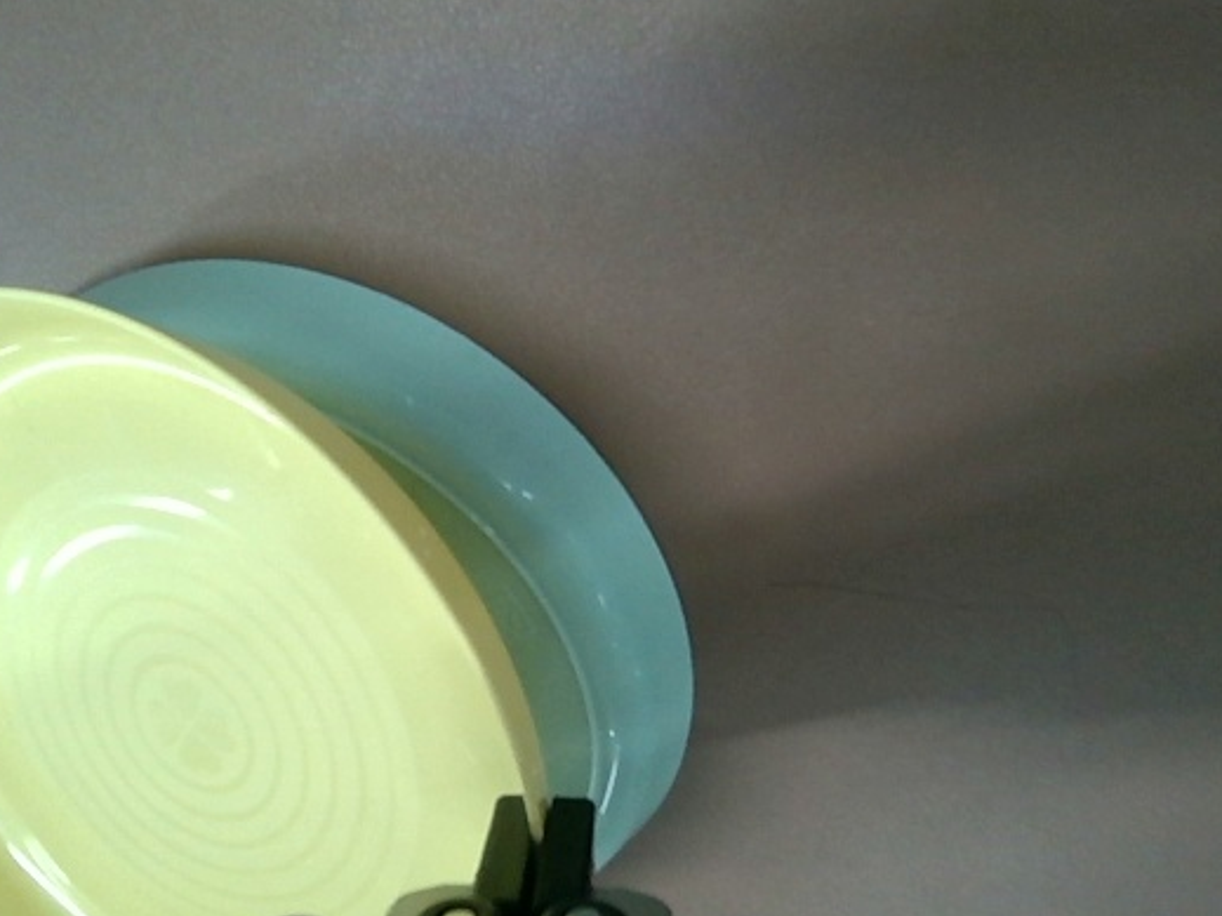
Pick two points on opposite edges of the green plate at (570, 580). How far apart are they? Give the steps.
Physical size ≈ 13.5 cm
Edges: (236, 259), (684, 750)
Size in the image = √((684 − 236)² + (750 − 259)²) = 665 px
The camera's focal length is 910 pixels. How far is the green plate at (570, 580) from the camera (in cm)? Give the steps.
Depth = focal length × physical size ÷ size in the image = 910 × 13.5 ÷ 665 = 18.5 cm
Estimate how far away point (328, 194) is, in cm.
16.2
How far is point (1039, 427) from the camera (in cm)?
15.1
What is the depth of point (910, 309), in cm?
14.7
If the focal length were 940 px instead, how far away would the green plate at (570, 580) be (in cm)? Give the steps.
Depth = focal length × physical size ÷ size in the image = 940 × 13.5 ÷ 665 = 19.1 cm
